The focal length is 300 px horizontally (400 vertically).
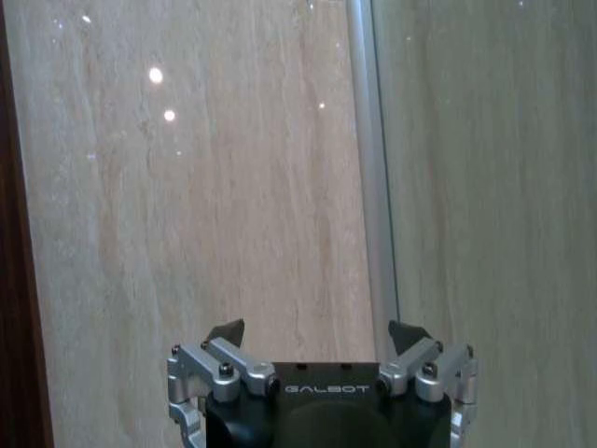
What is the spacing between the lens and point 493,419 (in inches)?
25.84

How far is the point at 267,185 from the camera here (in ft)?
1.623

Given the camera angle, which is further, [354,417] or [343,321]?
[343,321]

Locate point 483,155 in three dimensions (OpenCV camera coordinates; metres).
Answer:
(0.396, -0.119, 0.649)

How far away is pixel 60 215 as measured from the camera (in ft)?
1.328

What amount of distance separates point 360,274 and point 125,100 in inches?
16.80

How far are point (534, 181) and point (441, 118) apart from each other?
11.55 inches

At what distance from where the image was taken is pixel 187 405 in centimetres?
14.5

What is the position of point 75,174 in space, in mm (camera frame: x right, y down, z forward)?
(-307, -56, 411)

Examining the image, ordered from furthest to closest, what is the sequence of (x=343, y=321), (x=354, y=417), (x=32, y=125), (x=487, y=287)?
(x=487, y=287)
(x=343, y=321)
(x=32, y=125)
(x=354, y=417)

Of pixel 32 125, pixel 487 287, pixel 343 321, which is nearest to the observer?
pixel 32 125

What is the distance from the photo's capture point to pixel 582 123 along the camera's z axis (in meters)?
0.755

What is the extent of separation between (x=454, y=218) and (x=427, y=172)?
3.87 inches

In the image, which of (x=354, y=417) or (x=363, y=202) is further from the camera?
(x=363, y=202)

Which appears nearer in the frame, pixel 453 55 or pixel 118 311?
pixel 118 311

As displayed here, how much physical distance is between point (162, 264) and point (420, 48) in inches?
21.85

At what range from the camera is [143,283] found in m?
0.435

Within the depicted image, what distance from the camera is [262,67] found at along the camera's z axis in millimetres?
496

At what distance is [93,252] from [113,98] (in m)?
0.165

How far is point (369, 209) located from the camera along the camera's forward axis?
21.36 inches

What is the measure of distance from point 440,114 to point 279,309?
0.435 meters

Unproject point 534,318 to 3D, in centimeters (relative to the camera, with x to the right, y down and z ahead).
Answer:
(54.5, 15.7, 69.7)

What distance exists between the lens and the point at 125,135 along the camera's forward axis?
43.1cm
